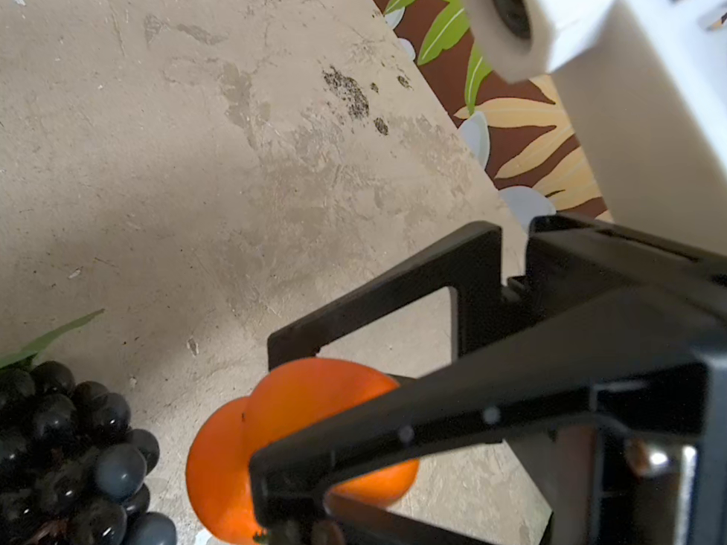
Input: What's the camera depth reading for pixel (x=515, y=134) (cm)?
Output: Around 64.0 cm.
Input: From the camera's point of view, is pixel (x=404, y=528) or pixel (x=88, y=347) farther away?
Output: I think pixel (x=88, y=347).
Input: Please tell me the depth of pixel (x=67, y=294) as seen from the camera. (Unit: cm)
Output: Its depth is about 23.2 cm.
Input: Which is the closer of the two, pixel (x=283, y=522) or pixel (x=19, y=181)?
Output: Pixel (x=283, y=522) is closest.
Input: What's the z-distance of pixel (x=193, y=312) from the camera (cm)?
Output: About 27.4 cm from the camera.
